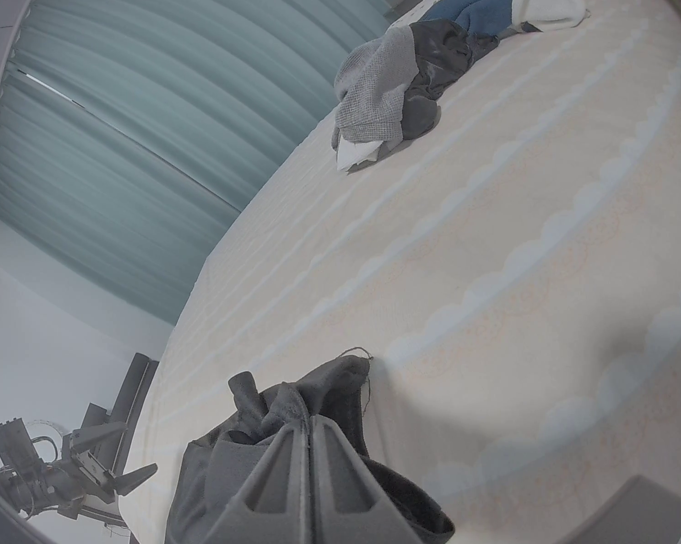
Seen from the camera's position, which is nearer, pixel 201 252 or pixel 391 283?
pixel 391 283

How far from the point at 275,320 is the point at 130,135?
1.763 meters

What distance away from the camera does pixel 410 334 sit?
0.140 metres

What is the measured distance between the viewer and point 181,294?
191.7cm

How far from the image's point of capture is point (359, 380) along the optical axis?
13.3 cm

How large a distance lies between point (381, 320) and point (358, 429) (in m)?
0.073

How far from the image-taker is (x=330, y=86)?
1.181 m

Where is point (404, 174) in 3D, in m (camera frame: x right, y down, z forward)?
(0.069, -0.103, 0.245)

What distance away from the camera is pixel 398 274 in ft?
0.575

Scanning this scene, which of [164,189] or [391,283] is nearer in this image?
[391,283]

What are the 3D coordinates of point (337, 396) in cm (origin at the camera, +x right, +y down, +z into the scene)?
(0.0, 6.7, 11.7)

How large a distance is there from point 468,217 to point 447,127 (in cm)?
14.9

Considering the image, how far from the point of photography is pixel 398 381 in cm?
12.7

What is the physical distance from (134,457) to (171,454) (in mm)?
454

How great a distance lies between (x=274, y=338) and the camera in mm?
244

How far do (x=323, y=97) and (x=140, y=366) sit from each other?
2640 millimetres

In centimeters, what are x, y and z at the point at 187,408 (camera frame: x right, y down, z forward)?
(-26.4, 23.8, 31.7)

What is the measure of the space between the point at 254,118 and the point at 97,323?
2253mm

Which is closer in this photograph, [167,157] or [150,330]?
[167,157]

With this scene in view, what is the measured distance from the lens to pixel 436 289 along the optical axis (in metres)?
0.146

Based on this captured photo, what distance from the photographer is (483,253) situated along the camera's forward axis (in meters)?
0.136

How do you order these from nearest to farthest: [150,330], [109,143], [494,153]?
[494,153] < [109,143] < [150,330]

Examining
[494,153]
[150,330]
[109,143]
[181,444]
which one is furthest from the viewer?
[150,330]
